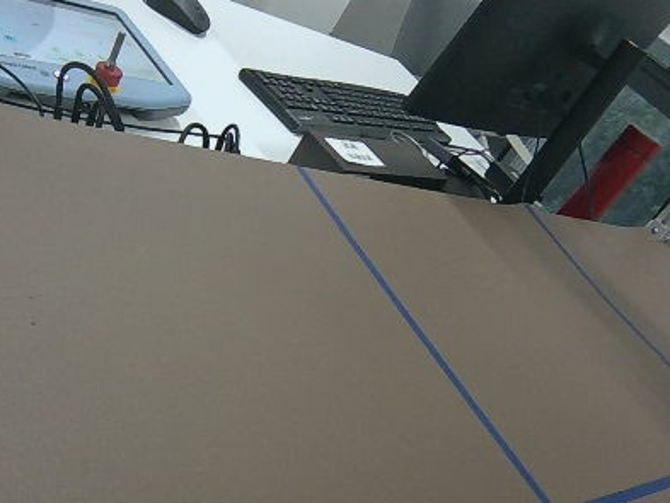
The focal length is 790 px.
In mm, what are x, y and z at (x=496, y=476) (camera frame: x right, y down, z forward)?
(113, 158, 552)

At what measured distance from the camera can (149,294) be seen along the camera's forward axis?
499 mm

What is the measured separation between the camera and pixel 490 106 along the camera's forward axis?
1.098 m

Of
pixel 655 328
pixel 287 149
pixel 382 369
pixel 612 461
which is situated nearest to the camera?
pixel 382 369

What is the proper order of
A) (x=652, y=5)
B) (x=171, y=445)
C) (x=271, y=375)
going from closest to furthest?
(x=171, y=445)
(x=271, y=375)
(x=652, y=5)

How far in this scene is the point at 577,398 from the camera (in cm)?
71.2

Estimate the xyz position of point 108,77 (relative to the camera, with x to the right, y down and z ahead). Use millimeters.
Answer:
(-239, -183, 833)

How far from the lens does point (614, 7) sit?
3.637ft

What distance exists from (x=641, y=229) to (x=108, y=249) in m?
1.033

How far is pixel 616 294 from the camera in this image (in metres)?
0.986

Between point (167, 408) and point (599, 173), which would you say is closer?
point (167, 408)

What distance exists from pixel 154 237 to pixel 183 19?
744mm

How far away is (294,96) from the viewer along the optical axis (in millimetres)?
1182

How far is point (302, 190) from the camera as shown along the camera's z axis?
739 millimetres

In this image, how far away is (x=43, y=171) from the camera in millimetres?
540

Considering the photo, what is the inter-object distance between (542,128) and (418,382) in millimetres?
771

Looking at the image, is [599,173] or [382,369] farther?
[599,173]

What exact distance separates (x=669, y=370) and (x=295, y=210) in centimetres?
48.0

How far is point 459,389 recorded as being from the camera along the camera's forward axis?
0.617m

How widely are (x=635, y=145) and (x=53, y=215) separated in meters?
1.039

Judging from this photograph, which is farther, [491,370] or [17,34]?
[17,34]

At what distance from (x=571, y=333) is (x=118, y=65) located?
58.1 cm

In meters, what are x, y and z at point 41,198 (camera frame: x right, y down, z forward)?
(-0.192, -0.035, 0.515)
